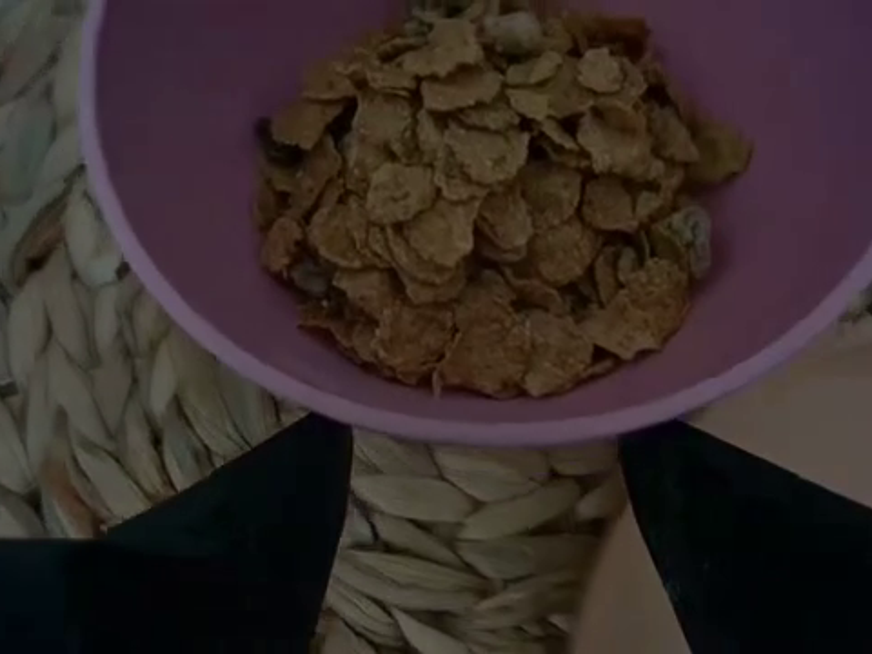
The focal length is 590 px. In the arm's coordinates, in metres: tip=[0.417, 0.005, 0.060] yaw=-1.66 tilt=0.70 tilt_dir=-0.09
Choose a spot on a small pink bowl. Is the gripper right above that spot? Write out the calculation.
Small pink bowl: at (811, 69)
Where the gripper would land: (483, 470)
Offset right in the image ≈ 0.061 m
Offset up in the image ≈ 0.067 m
Image right, in the arm's axes = (cos(yaw), sin(yaw)) = (cos(-1.66), sin(-1.66)) = (-0.089, -0.996)
Image up, in the arm's axes = (-sin(yaw), cos(yaw)) = (0.996, -0.089)
Move = offset right × image right + offset up × image up = 0.061 × (-0.089, -0.996) + 0.067 × (0.996, -0.089) = (0.061, -0.067) m
Goal = tip + move = (0.417, 0.005) + (0.061, -0.067) = (0.478, -0.062) m
Distance to move = √(0.061² + (-0.067)²) = 0.091 m
Lined up (within 0.02 m)? 0.091 ≥ 0.02, so no
